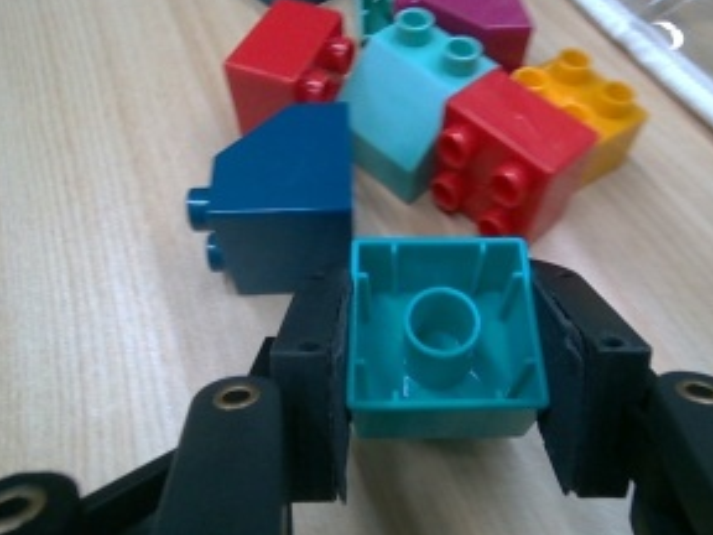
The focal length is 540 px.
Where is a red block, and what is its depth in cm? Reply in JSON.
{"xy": [290, 60], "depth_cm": 13.1}
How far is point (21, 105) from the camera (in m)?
0.162
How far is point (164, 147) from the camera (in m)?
0.155
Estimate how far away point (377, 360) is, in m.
0.086
